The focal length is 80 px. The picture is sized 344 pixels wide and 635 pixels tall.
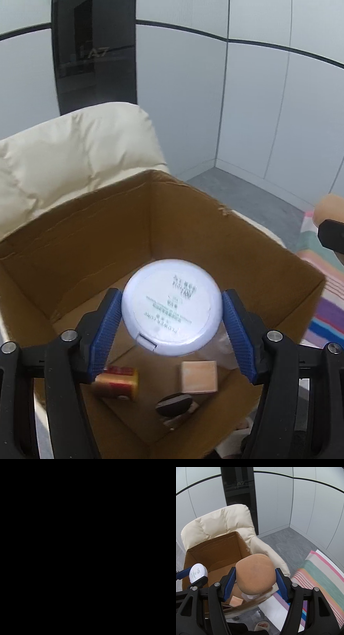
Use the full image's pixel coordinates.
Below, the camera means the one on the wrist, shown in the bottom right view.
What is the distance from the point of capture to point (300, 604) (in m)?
0.05

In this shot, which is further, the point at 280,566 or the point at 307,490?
the point at 307,490

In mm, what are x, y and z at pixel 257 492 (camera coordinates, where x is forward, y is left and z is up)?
(801, 23, 723)

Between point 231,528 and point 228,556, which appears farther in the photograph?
point 231,528

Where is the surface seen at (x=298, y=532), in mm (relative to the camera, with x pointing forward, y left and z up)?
(1413, -763, 353)

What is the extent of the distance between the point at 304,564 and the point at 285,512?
1.17 metres

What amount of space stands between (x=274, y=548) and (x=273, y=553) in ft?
2.58

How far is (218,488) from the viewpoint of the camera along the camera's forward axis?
0.54 metres

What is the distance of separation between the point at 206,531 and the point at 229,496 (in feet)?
1.74

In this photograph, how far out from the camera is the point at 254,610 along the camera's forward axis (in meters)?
0.62

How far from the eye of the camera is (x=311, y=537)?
3.839ft

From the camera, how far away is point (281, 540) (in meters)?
1.27

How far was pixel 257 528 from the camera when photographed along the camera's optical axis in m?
1.19

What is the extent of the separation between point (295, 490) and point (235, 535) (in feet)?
4.44

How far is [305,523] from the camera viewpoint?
117.1 centimetres

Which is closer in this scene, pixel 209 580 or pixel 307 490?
pixel 209 580

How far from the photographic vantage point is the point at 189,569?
0.14 m

